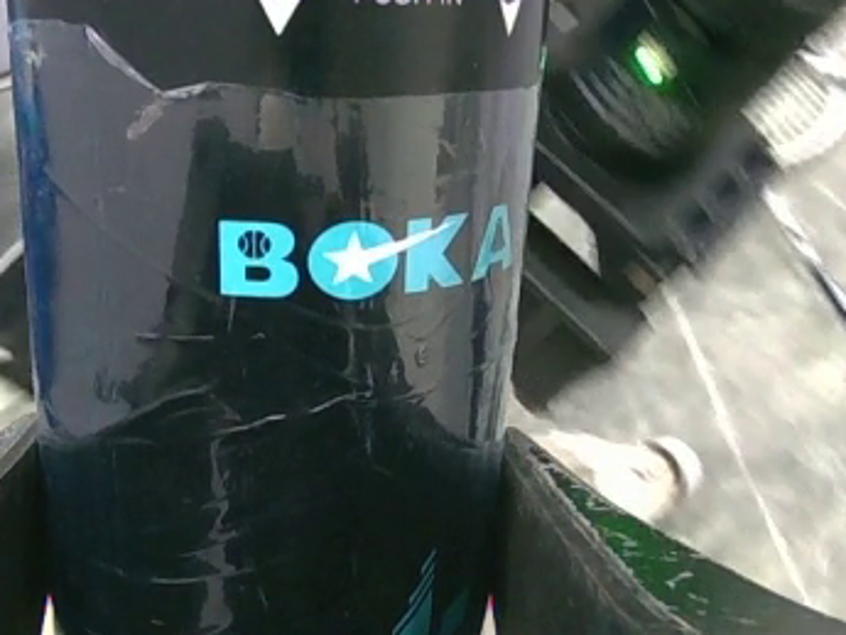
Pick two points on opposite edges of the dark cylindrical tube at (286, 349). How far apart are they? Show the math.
Physical size ≈ 6.0 cm
Endpoints: (35, 349), (511, 349)
Size in the image = 511 − 35 = 476 px
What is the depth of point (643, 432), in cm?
47.0
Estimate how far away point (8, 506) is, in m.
0.115
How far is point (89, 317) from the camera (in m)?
0.110
